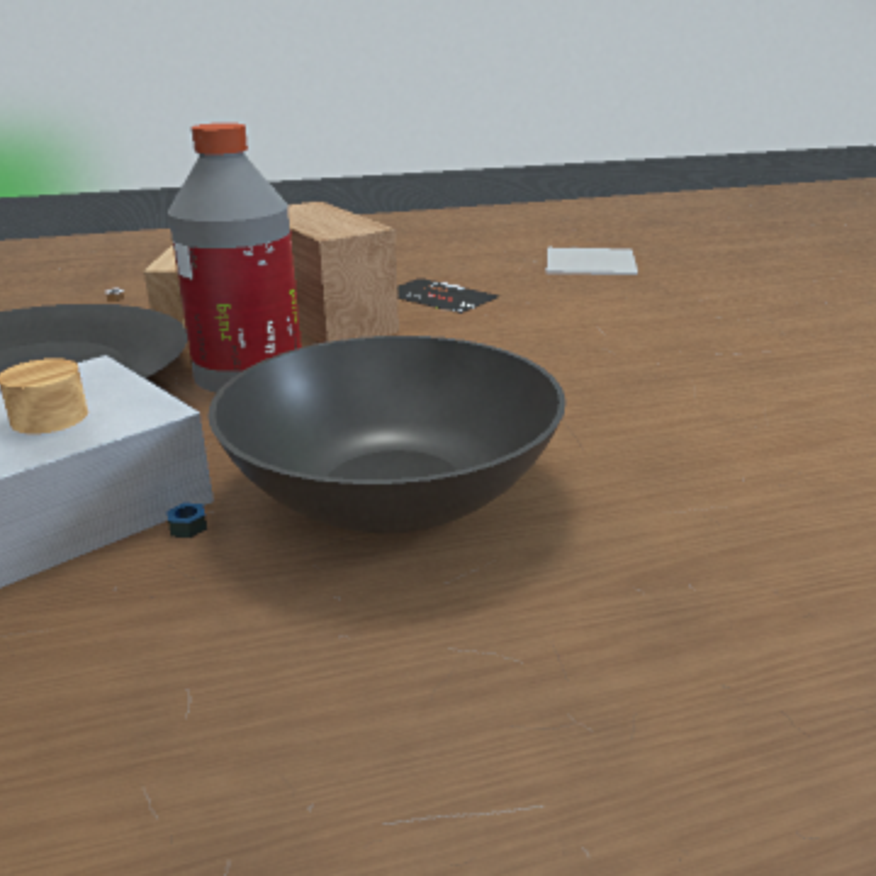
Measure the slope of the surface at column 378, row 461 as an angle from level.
Approx. 1 deg.
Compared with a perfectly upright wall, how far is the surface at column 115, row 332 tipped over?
Approx. 70 deg.
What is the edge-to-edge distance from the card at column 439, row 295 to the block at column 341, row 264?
Approx. 0.035m.
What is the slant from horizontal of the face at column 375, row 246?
Approx. 89 deg.
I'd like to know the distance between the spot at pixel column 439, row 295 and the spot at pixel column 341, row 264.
Approx. 0.138m.
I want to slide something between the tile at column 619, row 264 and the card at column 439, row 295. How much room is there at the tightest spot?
Approx. 0.079m.
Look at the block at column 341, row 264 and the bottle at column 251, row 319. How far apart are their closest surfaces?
Approx. 0.026m.
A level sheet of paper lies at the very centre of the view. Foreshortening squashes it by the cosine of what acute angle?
Approx. 63 deg.
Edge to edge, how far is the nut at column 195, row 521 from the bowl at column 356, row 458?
Approx. 0.027m.
